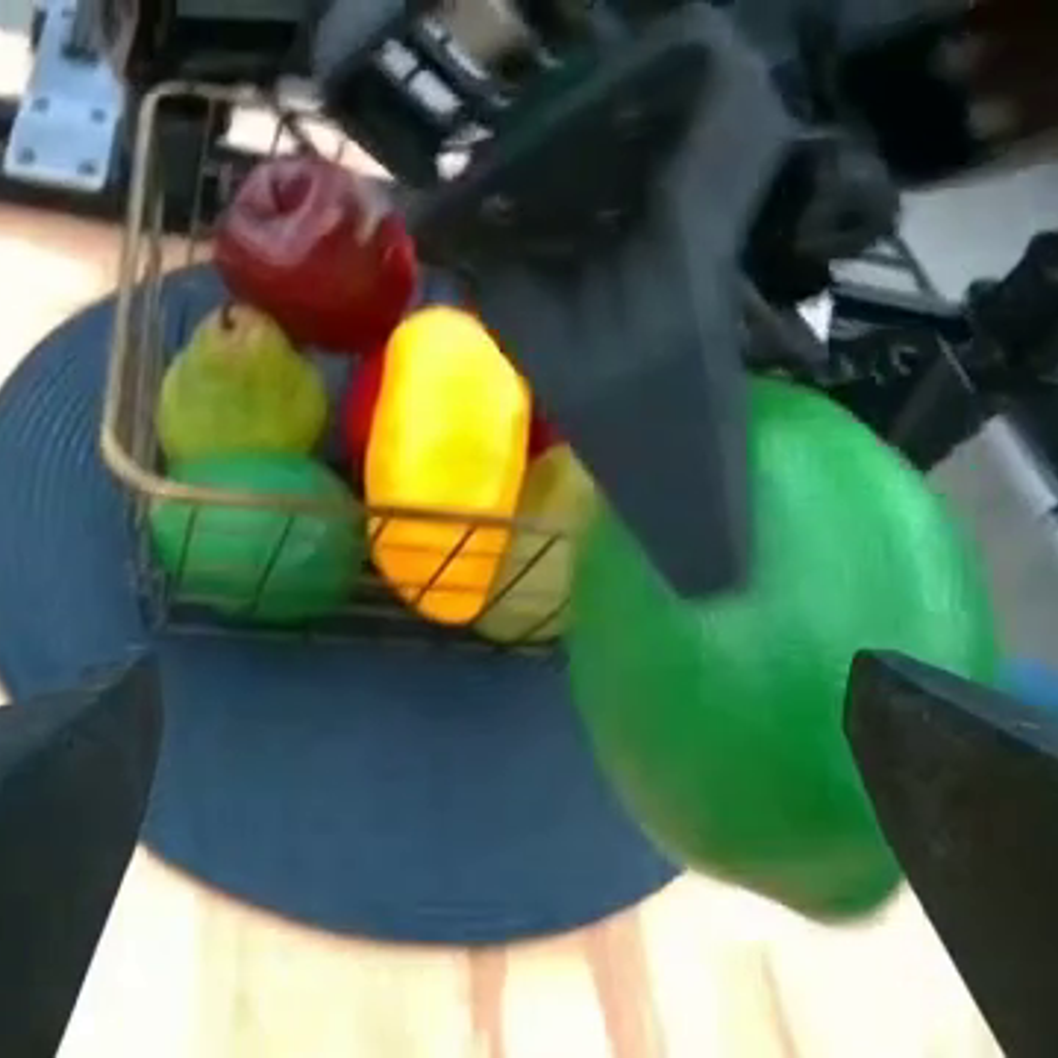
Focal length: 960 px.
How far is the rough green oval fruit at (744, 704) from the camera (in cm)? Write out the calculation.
Real span ~ 7.4 cm
Endpoints: (676, 857), (867, 433)
Span in pixels = sqrt((867 - 676)**2 + (857 - 433)**2) = 465 px
Depth = focal length * real span / span in pixels = 960 * 7.4 / 465 = 15.3 cm
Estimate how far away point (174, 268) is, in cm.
50.3
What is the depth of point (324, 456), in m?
0.415
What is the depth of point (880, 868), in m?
0.140
